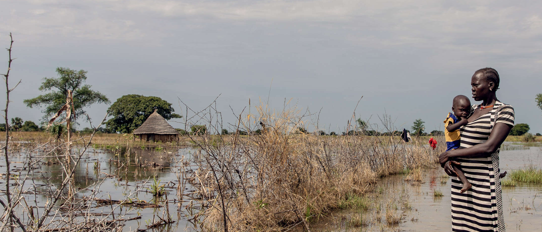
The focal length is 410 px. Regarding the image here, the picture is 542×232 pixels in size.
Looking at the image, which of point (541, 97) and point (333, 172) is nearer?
point (333, 172)

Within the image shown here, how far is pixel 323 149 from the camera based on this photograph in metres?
8.38

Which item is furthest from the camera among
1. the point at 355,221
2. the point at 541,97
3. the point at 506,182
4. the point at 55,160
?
the point at 541,97

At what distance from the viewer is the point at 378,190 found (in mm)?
9268

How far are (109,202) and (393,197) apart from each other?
5648 mm

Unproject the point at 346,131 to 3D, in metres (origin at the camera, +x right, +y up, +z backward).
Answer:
(1.92, -0.39, -10.12)

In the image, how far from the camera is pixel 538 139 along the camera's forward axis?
147 feet

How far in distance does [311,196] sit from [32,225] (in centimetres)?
453

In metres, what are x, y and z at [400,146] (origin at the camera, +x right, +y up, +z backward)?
(5.11, -1.21, -15.70)

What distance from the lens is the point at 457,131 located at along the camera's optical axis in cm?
348

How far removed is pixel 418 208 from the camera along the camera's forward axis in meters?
6.98

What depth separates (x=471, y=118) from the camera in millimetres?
3438

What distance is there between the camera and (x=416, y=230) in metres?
5.43

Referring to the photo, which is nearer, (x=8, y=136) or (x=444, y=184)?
(x=8, y=136)

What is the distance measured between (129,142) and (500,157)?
25978mm

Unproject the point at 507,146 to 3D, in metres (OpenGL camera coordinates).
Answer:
(19.65, -2.53, -32.48)

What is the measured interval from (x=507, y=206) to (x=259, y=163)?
14.8ft

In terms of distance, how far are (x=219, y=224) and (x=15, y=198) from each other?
3057mm

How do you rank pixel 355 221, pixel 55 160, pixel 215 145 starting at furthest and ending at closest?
pixel 55 160 → pixel 355 221 → pixel 215 145

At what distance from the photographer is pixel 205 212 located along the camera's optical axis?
17.8 ft

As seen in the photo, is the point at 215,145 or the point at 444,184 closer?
the point at 215,145

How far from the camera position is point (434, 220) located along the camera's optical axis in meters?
6.06

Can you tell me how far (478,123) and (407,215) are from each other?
3.55 meters
